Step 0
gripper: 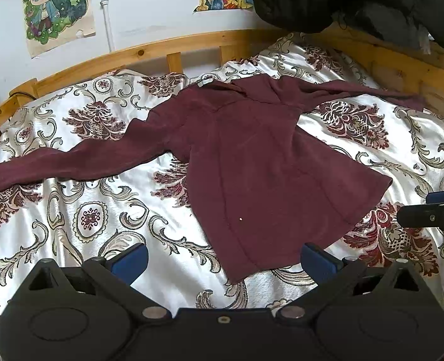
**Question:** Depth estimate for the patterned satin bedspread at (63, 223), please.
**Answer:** 28.2 centimetres

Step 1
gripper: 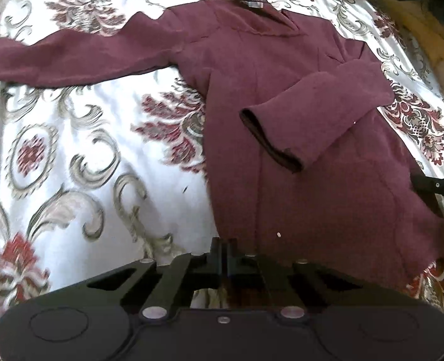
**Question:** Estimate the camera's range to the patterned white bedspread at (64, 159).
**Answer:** 18.4 centimetres

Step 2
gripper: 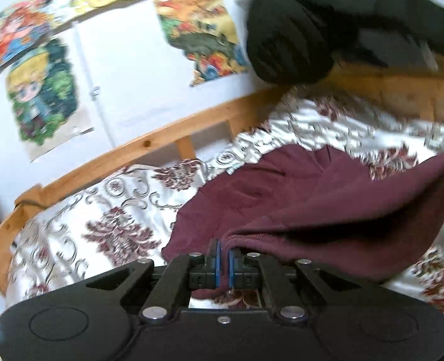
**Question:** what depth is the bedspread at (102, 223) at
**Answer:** 47.9 centimetres

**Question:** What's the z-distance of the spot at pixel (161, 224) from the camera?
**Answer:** 52.7 centimetres

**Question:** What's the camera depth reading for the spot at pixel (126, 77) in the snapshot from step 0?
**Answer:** 64.3 centimetres

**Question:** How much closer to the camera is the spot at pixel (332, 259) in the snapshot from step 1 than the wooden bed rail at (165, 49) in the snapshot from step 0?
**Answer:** 49.1 centimetres

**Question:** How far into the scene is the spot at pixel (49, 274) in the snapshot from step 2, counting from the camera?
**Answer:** 32.7 centimetres

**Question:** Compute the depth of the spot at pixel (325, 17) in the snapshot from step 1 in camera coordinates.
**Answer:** 41.6 centimetres

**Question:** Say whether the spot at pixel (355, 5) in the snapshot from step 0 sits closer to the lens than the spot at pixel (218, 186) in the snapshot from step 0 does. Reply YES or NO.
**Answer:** NO

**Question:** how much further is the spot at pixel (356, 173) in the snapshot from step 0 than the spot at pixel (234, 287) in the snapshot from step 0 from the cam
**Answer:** 12.0 centimetres

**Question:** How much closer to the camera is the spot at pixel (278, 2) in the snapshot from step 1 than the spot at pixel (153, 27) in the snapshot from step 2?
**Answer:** 21.6 centimetres

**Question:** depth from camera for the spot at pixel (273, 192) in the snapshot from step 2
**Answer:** 49.5 centimetres

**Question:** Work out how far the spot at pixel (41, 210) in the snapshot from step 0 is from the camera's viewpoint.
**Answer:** 28.5 centimetres

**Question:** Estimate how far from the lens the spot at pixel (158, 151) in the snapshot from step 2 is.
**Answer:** 70.8 centimetres

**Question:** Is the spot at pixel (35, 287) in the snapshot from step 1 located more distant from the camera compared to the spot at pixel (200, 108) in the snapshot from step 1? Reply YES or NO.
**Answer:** NO

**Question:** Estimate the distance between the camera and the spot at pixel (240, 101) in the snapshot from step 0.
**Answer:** 56.2 centimetres

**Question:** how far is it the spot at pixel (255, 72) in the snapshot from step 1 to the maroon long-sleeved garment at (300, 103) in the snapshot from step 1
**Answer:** 7.3 centimetres

